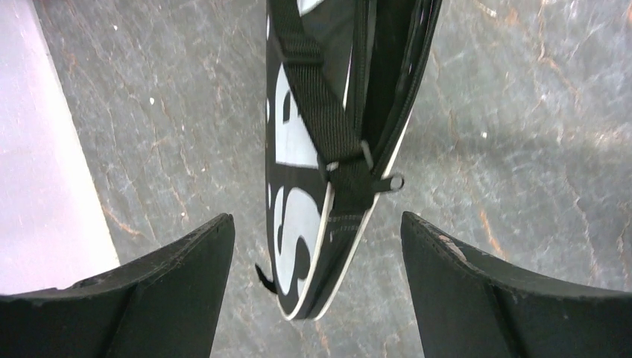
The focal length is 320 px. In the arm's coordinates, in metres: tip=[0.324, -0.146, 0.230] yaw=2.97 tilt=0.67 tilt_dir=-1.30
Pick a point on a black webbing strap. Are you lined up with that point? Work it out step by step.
Black webbing strap: at (345, 156)
Where the gripper would land if lowered vertically: (323, 212)
Offset right in the image ≈ 0.010 m
Offset up in the image ≈ 0.027 m
Image right, in the arm's axes = (cos(yaw), sin(yaw)) = (cos(2.97), sin(2.97)) = (-0.985, 0.171)
Image up, in the arm's axes = (-sin(yaw), cos(yaw)) = (-0.171, -0.985)
Move = offset right × image right + offset up × image up = 0.010 × (-0.985, 0.171) + 0.027 × (-0.171, -0.985) = (-0.014, -0.025) m
New position = tip + move = (0.324, -0.146) + (-0.014, -0.025) = (0.310, -0.171) m
Distance to move = √((-0.014)² + (-0.025)²) = 0.029 m
Lined up (within 0.02 m)? 0.029 ≥ 0.02, so no
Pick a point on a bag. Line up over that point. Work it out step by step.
Bag: at (347, 115)
Where the gripper would land if lowered vertically: (323, 212)
Offset right in the image ≈ 0.008 m
Offset up in the image ≈ 0.045 m
Image right, in the arm's axes = (cos(yaw), sin(yaw)) = (cos(2.97), sin(2.97)) = (-0.985, 0.171)
Image up, in the arm's axes = (-sin(yaw), cos(yaw)) = (-0.171, -0.985)
Move = offset right × image right + offset up × image up = 0.008 × (-0.985, 0.171) + 0.045 × (-0.171, -0.985) = (-0.016, -0.043) m
New position = tip + move = (0.324, -0.146) + (-0.016, -0.043) = (0.308, -0.189) m
Distance to move = √((-0.016)² + (-0.043)²) = 0.046 m
Already lined up (within 0.02 m)? 0.046 ≥ 0.02, so no
